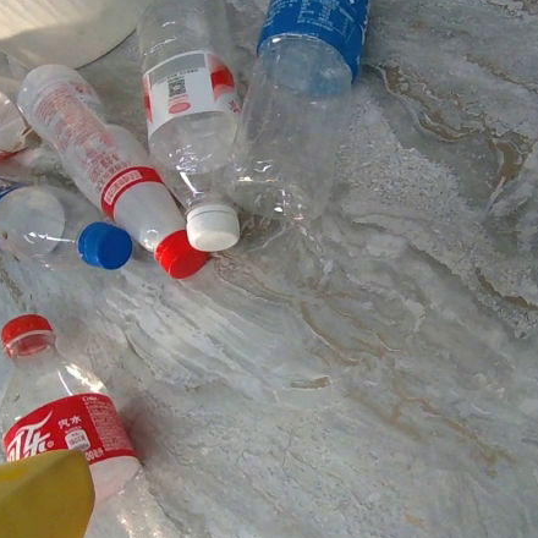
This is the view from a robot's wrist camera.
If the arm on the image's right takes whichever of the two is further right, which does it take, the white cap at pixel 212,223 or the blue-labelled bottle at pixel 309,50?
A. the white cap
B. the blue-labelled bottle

B

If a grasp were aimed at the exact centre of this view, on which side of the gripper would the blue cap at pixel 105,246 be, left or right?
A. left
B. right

A

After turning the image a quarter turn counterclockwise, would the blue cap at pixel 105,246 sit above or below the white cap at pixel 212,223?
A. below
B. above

A

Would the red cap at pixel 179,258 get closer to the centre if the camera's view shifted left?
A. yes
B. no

A

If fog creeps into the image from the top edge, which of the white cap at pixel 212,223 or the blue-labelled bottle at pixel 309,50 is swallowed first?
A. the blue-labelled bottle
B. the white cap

A

